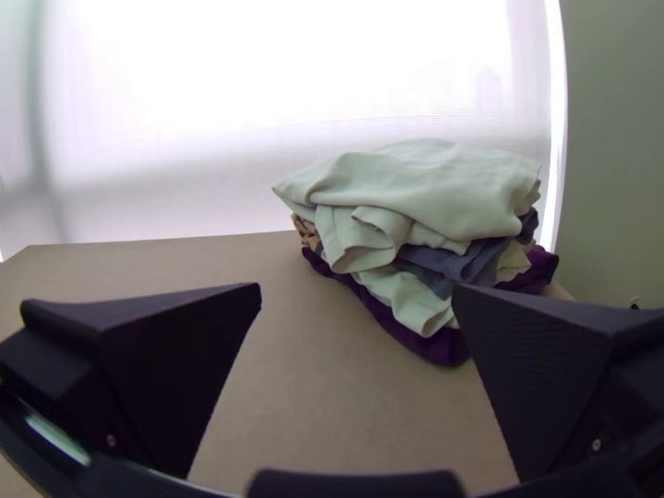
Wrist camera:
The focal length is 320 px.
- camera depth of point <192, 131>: 22.9 inches
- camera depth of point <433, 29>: 19.3 inches
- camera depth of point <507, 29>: 18.9 inches
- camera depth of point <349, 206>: 12.6 inches
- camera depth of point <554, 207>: 25.3 inches
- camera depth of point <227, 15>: 18.8 inches
